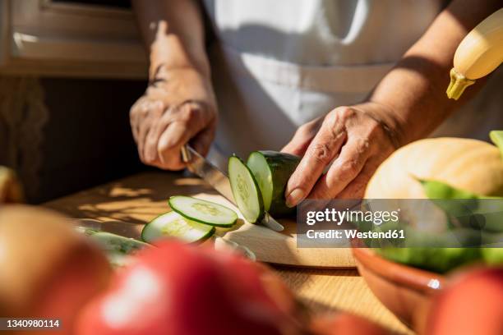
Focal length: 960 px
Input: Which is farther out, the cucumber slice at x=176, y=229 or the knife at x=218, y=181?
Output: the knife
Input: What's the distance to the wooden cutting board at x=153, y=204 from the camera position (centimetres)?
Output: approx. 95 centimetres
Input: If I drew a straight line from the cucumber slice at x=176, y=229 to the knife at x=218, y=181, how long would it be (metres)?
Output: approx. 0.15 metres
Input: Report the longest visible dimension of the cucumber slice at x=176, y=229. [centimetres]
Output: approx. 6 centimetres
